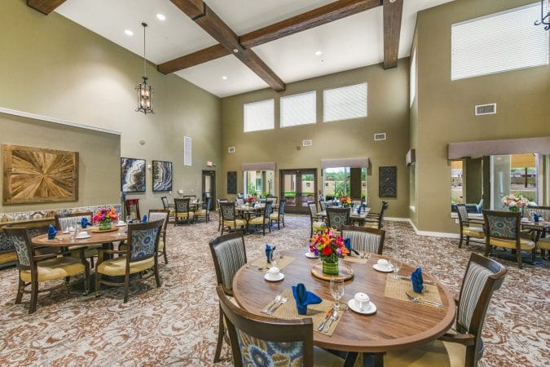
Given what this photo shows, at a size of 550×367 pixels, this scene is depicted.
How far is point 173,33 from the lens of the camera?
7176mm

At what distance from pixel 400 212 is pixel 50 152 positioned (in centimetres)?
1077

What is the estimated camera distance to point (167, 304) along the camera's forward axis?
2941mm

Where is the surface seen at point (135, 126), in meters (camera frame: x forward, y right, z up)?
(8.30, -4.93, 2.03)

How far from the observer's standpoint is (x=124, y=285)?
3.08m

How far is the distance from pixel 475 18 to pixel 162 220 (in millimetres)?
8466

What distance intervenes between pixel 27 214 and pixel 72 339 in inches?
172

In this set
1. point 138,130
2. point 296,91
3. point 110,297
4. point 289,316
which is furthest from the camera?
point 296,91

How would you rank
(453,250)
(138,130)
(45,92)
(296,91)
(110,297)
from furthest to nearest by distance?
(296,91) > (138,130) > (45,92) > (453,250) > (110,297)

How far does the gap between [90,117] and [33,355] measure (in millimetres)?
6837

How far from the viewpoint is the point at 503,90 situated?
5.58 metres

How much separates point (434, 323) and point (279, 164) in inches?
401

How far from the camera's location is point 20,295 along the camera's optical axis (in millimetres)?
2912

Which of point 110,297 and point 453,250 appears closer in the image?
point 110,297

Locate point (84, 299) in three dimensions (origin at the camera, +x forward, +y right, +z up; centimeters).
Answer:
(303, -247, -150)

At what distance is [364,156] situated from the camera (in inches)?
376

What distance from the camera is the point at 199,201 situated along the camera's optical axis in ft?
35.2

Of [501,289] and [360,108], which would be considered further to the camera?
[360,108]

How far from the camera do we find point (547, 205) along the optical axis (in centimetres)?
538

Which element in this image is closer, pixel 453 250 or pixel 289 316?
pixel 289 316

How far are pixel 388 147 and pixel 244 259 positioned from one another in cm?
855

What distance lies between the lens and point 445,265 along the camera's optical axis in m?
4.17

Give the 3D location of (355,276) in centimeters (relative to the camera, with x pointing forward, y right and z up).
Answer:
(183, 63, -72)
